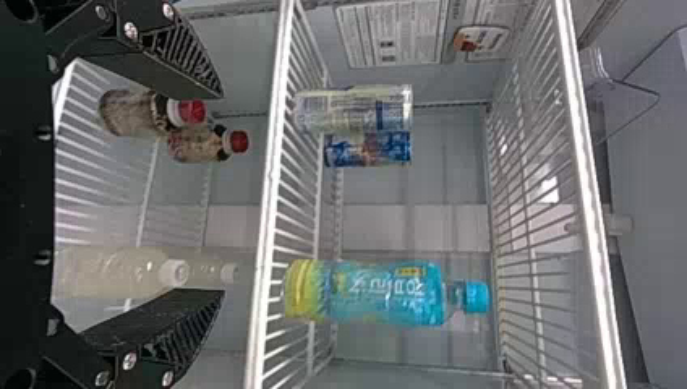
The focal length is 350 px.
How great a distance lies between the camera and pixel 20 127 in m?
0.077

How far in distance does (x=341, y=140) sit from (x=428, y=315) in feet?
0.948

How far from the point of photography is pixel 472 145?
67.5cm

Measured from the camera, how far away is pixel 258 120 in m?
0.745

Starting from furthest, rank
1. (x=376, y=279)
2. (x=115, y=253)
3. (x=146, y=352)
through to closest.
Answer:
1. (x=115, y=253)
2. (x=376, y=279)
3. (x=146, y=352)

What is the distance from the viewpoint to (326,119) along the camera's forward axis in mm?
395

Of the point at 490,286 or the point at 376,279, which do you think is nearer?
the point at 376,279

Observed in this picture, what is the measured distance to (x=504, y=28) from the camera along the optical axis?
0.464 m

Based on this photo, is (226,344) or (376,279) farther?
(226,344)

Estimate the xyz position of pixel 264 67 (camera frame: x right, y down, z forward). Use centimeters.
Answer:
(-13.7, -20.5, 57.3)

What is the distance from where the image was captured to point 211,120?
742 millimetres

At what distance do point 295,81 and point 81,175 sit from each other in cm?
30.8

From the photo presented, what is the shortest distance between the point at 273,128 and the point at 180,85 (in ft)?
0.651

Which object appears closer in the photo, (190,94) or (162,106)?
(190,94)

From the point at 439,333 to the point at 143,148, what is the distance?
0.588 m

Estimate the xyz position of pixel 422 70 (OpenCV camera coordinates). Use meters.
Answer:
(0.118, -0.197, 0.566)

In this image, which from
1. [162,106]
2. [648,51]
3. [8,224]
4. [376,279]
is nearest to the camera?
[8,224]

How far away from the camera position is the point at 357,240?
65.3 centimetres

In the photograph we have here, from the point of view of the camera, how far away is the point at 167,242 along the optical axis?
0.640m

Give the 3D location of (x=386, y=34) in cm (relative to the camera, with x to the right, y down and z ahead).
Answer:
(5.2, -22.1, 49.0)

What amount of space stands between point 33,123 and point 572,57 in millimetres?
381

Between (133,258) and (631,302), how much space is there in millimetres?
719

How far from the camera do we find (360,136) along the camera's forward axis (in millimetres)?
525
